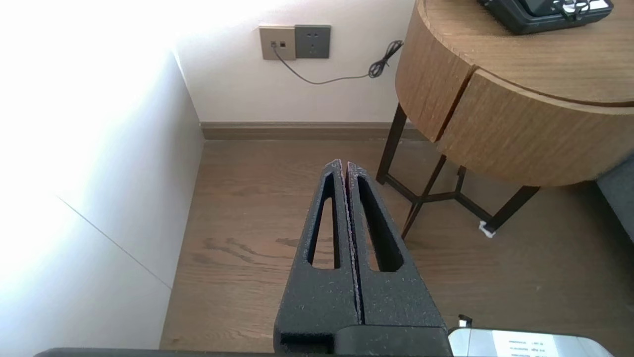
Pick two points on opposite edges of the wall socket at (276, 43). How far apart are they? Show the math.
Actual span ~ 8.5 cm
Opposite edges: (261, 43), (294, 43)
Span in the image = 294 - 261 = 33 px
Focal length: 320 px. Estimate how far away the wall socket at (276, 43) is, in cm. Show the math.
Distance = focal length * actual span / span in the image = 320 * 8.5 / 33 = 82.4 cm
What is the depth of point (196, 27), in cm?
77.6
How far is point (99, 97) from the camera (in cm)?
53.6
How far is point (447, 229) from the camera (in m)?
0.914
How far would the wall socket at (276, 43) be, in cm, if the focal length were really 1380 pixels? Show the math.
Distance = focal length * actual span / span in the image = 1380 * 8.5 / 33 = 355.5 cm
